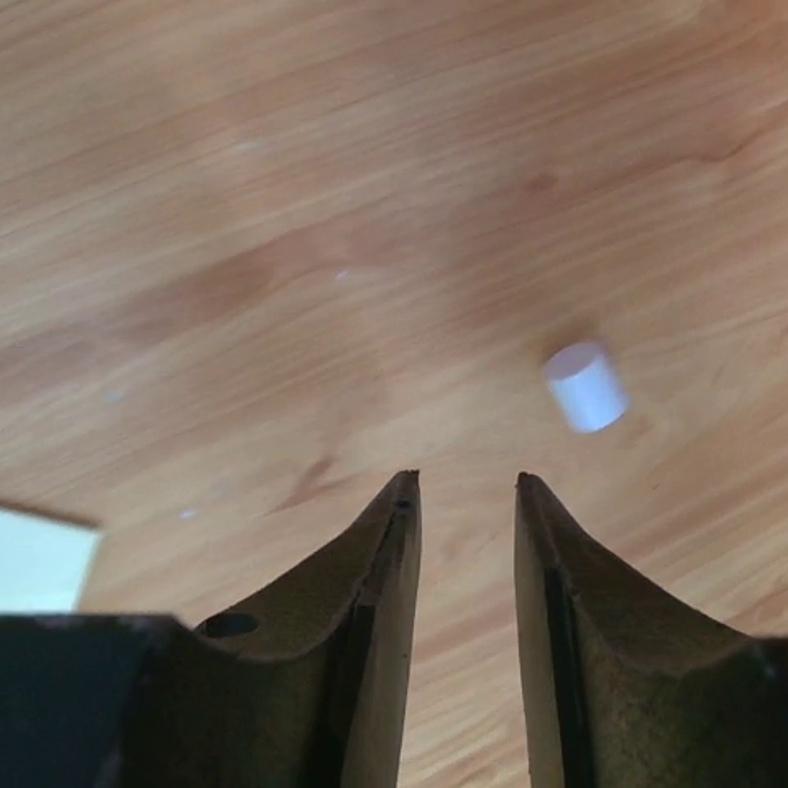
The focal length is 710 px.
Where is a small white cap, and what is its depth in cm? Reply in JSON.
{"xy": [583, 381], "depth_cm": 21.0}
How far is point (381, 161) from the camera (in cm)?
19.0
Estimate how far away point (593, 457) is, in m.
0.242
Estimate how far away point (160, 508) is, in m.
0.203
